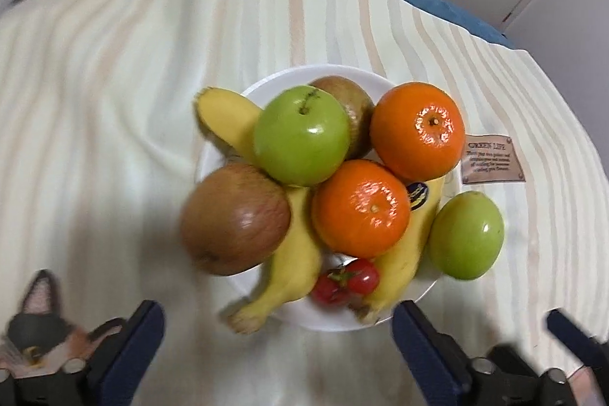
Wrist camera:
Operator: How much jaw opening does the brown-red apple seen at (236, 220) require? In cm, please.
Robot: 5.8 cm
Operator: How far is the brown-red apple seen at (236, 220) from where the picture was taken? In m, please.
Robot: 0.160 m
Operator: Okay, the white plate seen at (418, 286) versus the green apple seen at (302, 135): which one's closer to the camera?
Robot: the green apple
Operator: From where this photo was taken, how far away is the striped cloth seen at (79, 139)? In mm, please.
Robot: 182 mm
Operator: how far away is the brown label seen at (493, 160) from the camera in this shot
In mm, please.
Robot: 222 mm
